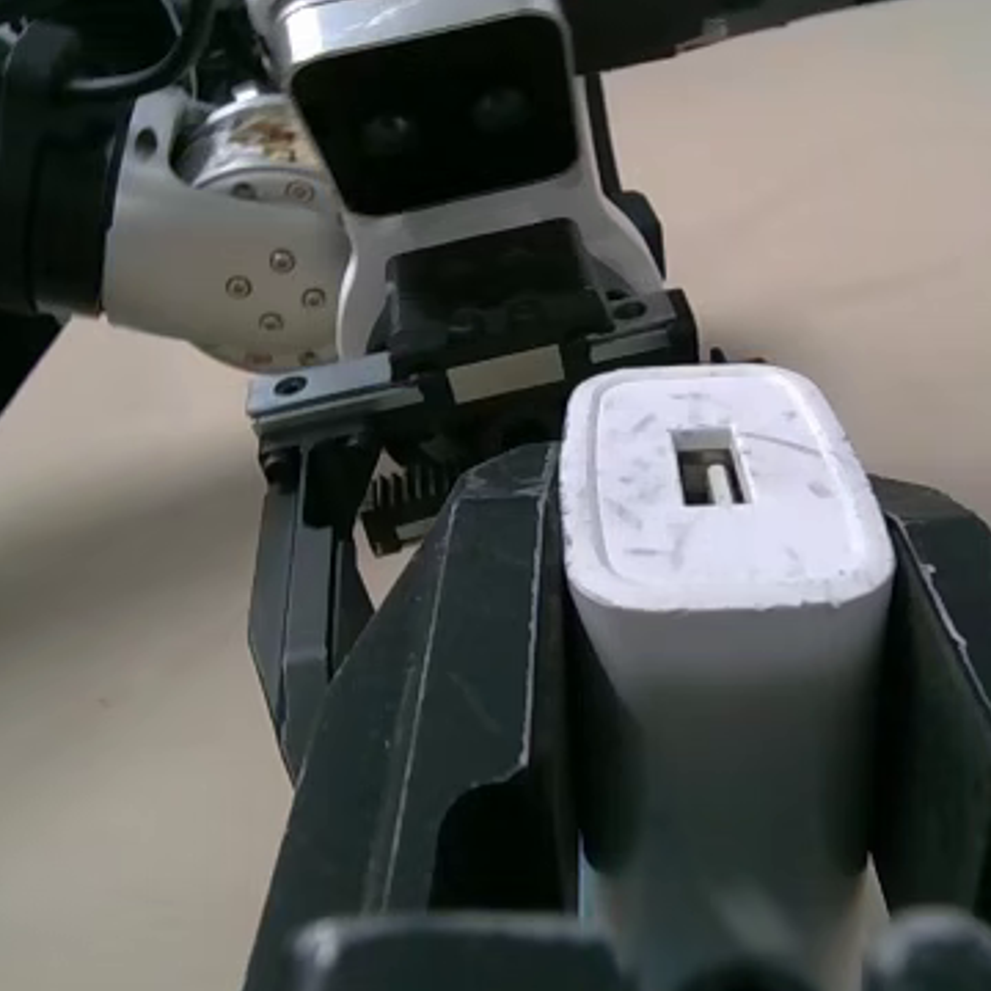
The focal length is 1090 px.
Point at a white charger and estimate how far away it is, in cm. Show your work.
Location: (722, 524)
Opposite edges: (582, 692), (873, 688)
Size in the image = sqrt((873 - 582)^2 + (692 - 688)^2) = 291 px
True size ≈ 1.9 cm
Distance from the camera = focal length * true size / size in the image = 1090 * 1.9 / 291 = 7.1 cm
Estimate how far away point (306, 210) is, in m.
0.25
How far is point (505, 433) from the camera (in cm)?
18.1
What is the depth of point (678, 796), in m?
0.07
